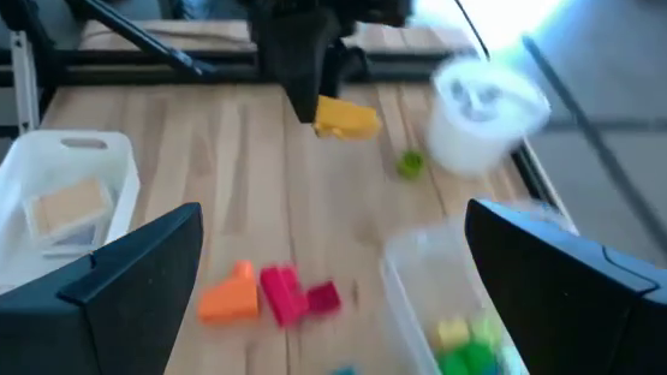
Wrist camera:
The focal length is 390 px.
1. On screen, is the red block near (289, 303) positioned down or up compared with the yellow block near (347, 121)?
down
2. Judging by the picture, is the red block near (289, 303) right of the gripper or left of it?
left
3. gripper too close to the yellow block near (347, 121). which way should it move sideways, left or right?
left
